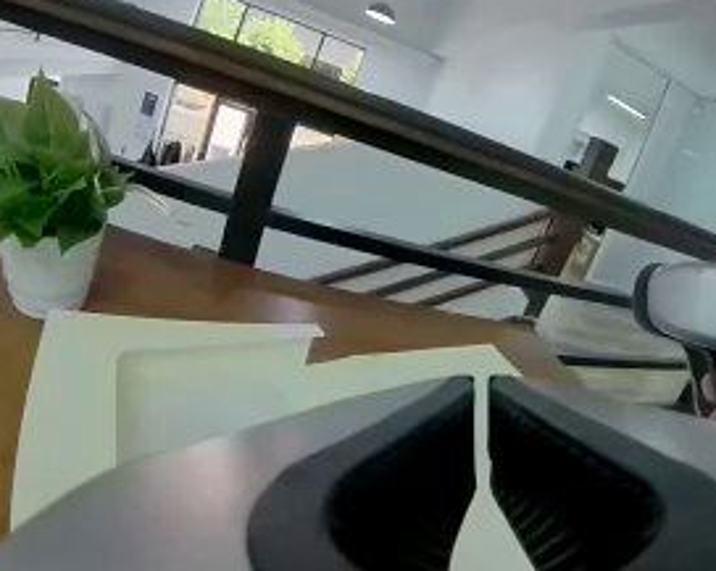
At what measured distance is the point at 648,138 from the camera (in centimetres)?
294.2

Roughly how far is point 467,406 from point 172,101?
21.997ft

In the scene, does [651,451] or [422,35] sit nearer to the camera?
[651,451]

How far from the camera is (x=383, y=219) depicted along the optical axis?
2.075 metres

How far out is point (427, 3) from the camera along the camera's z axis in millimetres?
4644

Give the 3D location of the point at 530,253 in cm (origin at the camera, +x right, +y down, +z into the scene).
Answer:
(102.9, -16.5, 225.5)

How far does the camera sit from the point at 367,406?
97 mm

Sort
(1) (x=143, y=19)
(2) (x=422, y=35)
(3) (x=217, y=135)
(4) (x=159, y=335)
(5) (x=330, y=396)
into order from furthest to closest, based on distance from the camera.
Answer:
(3) (x=217, y=135), (2) (x=422, y=35), (1) (x=143, y=19), (5) (x=330, y=396), (4) (x=159, y=335)

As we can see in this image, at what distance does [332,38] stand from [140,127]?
318.6cm

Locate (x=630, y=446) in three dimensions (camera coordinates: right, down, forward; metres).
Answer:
(0.049, 0.034, 0.065)

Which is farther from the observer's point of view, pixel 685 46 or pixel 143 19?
pixel 685 46

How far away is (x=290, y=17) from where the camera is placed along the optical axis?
199.41 inches

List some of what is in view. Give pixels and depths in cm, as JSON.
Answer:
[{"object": "sheet", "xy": [153, 377], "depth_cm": 36.3}]

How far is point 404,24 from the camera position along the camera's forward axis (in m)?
4.993

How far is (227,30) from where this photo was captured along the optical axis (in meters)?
5.114

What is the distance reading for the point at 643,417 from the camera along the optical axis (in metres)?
0.074

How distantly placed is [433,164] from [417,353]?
0.294 meters

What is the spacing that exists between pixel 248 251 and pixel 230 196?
0.093m
